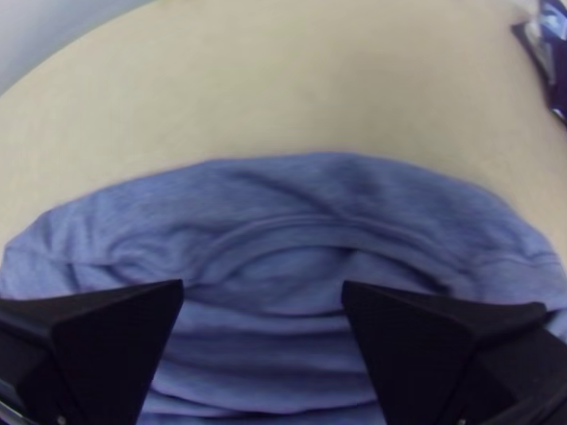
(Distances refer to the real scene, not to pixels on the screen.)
Estimate the distance that separates the spot at pixel (66,267) and the spot at pixel (423,104). A rough figure will do. -> 28cm
How far does the cloth at (281,188) lie from the point of view of this shot? A rough figure will do. -> 15cm
Find the depth of the spot at pixel (187,129). A rough figure will do. -> 17cm
The cloth at (281,188) and the spot at pixel (350,139): distance? A rough figure will do. -> 6cm
